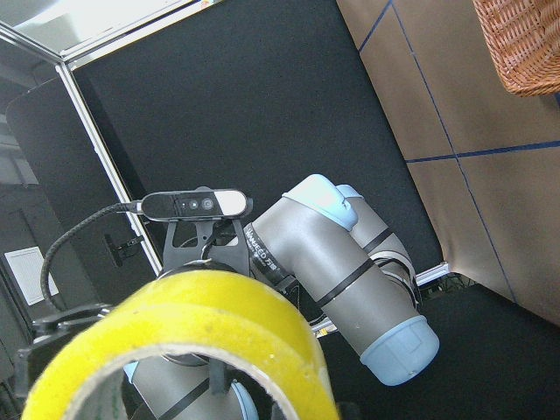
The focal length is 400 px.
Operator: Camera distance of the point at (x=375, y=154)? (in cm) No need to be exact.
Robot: 140 centimetres
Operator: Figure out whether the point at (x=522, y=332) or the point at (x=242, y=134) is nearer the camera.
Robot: The point at (x=522, y=332)
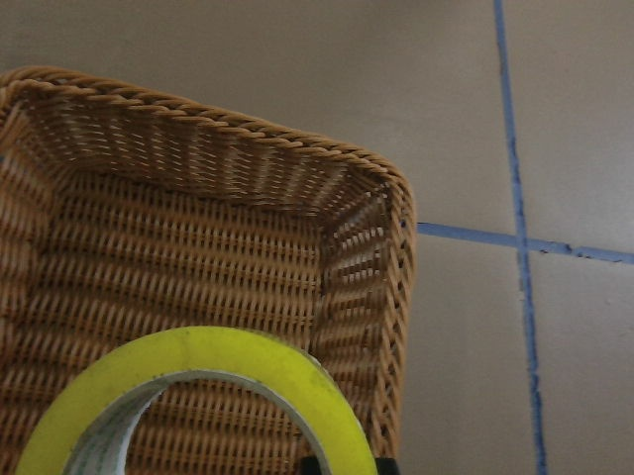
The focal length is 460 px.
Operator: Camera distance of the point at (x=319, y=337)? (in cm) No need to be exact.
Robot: 30 centimetres
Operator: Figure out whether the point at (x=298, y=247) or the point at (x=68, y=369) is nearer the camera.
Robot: The point at (x=68, y=369)
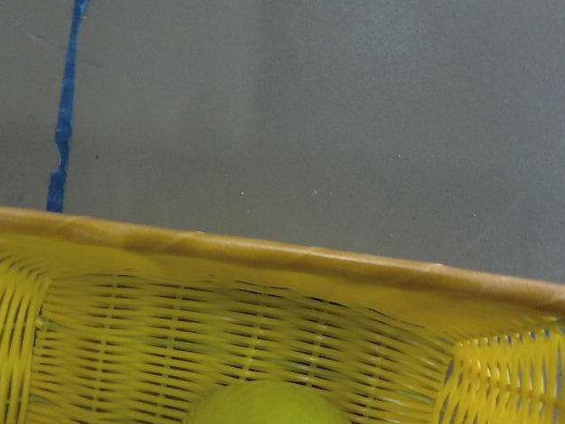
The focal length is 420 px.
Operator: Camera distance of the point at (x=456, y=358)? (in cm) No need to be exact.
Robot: 20 centimetres
